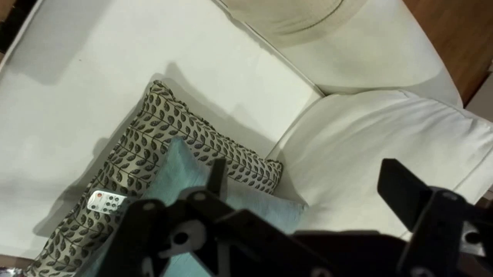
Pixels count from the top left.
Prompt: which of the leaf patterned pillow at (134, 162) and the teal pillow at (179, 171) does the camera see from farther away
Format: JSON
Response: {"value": "leaf patterned pillow"}

